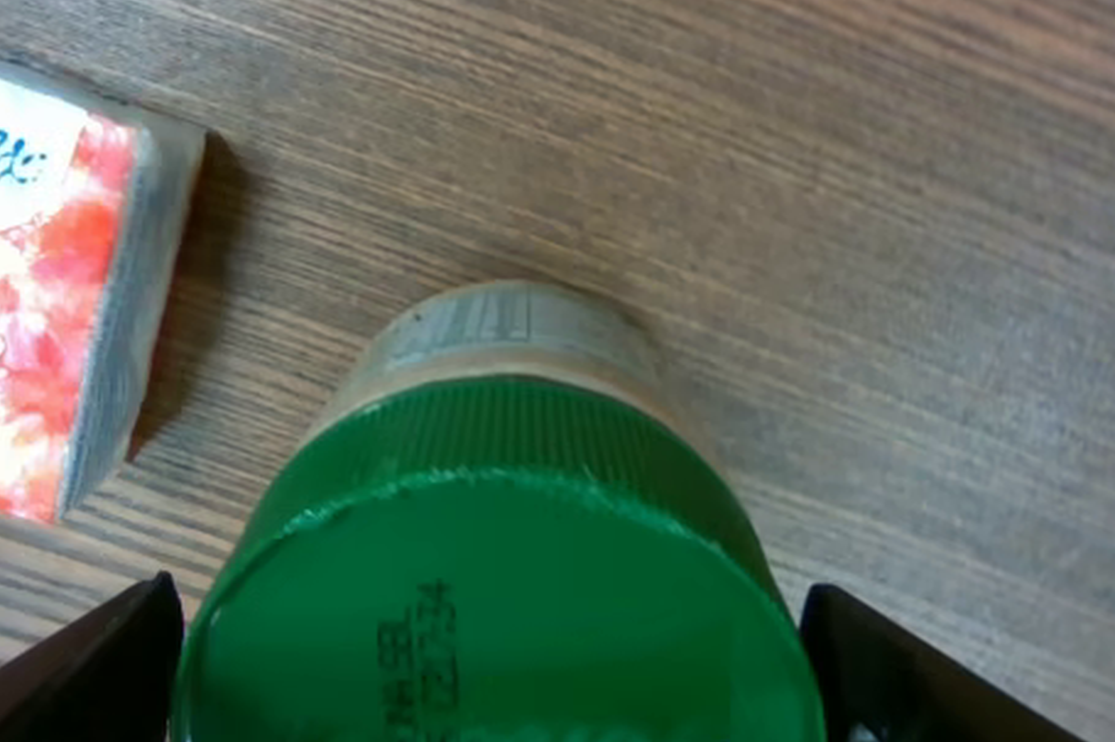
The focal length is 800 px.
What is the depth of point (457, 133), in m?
0.14
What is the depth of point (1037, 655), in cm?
16.6
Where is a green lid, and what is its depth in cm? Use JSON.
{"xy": [491, 606], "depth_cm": 7.5}
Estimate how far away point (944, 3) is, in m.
0.13
